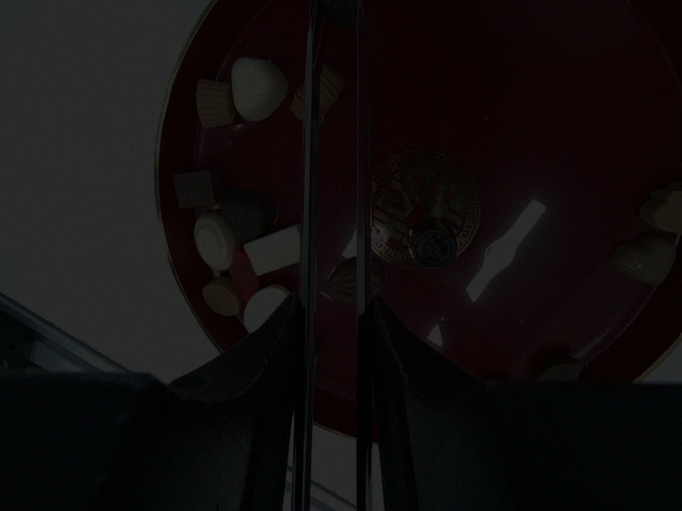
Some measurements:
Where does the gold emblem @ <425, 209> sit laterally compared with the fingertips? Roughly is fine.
Centering the tool tip on the gold emblem @ <425, 209> calls for a sideways translation of 0.05 m right.
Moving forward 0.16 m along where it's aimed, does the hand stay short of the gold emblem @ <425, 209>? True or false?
false
